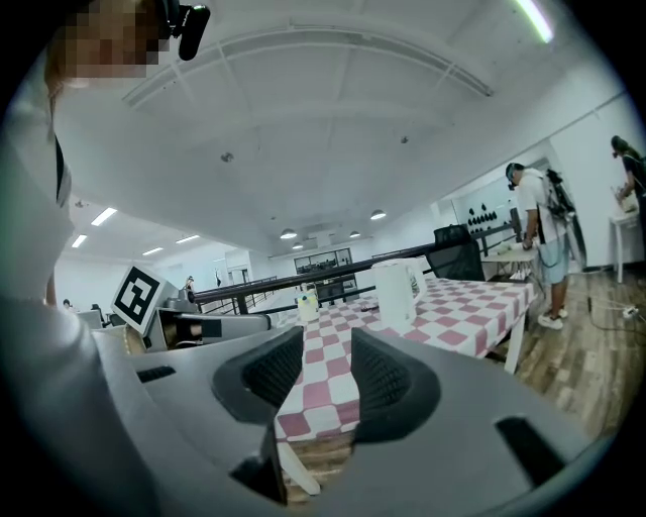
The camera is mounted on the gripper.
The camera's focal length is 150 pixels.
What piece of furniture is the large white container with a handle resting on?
On a table
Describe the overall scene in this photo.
A wide fisheye view from a gripper shows a large, bright indoor room with white walls, ceiling lights and a wood-look floor. In front of the gripper's dark jaws is a table with a checkered cloth, holding a white pitcher-like container and a smaller yellowish one. Several people are around the room, including some standing at tables on the right.
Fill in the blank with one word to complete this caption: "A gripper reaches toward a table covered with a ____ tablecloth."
Checkered
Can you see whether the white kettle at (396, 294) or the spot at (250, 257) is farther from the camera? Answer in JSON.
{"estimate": "spot at (250, 257)"}
